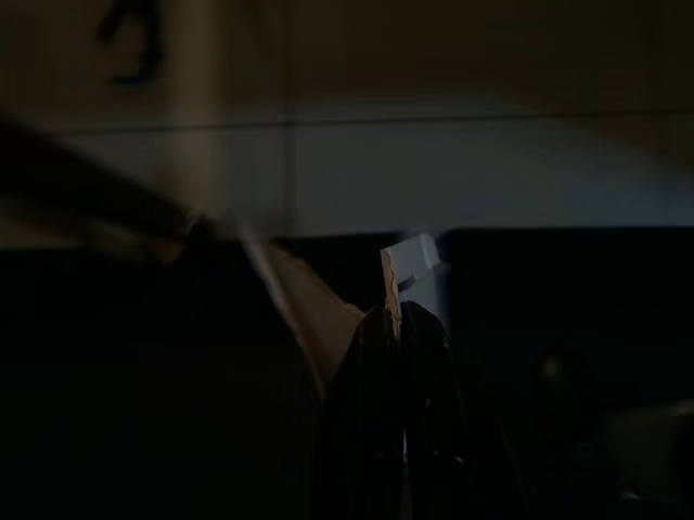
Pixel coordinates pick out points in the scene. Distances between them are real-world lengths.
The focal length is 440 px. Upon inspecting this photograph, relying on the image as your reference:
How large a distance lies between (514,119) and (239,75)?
47.7 cm

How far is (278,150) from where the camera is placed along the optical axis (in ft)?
2.340

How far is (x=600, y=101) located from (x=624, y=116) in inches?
1.90

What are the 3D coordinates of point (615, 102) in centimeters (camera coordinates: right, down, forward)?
(45.9, -27.7, 76.0)

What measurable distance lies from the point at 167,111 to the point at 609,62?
77.4 centimetres

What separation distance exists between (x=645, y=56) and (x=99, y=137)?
95.8 cm

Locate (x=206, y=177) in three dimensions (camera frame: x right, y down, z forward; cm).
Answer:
(-23.7, -13.6, 71.0)

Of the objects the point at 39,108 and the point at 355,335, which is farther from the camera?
the point at 39,108

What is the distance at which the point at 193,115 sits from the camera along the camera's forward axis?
733 millimetres

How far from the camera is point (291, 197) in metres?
0.690

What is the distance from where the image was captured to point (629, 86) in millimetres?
764

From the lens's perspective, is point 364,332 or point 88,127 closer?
point 364,332

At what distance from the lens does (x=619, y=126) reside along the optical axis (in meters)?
0.753

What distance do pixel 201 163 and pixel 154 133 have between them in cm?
10.0

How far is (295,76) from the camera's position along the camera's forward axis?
74.0 cm

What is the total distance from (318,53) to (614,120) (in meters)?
0.524

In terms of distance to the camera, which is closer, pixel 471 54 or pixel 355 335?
pixel 355 335

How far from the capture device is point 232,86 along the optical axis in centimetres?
73.9

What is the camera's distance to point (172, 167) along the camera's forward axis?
0.718 metres

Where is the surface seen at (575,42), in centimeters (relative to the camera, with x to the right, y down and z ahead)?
(39.6, -38.8, 77.4)

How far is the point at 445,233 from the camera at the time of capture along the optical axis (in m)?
0.678
